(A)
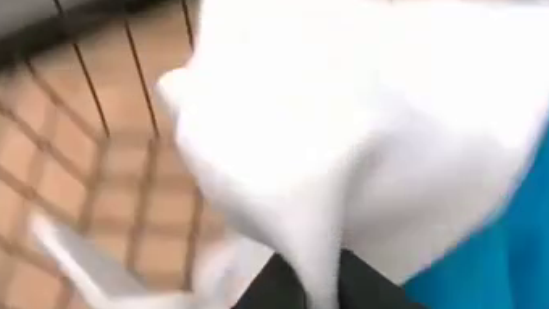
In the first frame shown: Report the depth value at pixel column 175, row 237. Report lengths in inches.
around 10.3 inches
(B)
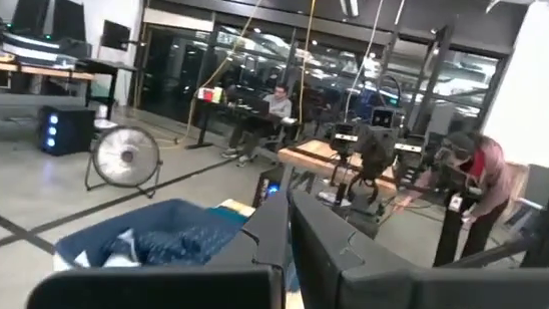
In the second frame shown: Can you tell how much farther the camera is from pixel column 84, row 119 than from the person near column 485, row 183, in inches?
around 61.0 inches
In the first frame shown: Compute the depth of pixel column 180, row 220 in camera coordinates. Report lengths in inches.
around 10.4 inches
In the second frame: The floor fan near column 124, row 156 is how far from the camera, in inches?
around 112.4 inches
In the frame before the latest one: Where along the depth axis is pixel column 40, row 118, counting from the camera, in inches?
around 11.7 inches
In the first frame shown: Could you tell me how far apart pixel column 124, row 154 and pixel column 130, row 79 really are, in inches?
around 2.0 inches
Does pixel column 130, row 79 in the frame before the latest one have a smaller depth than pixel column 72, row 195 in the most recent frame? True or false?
true
